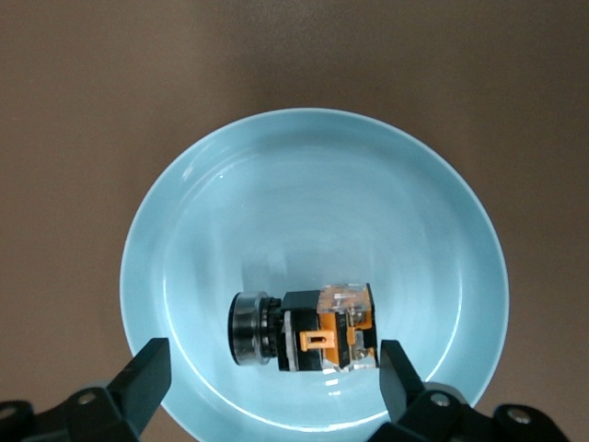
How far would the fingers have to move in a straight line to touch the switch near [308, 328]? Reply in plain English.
Around 2.5 cm to the switch near [308, 328].

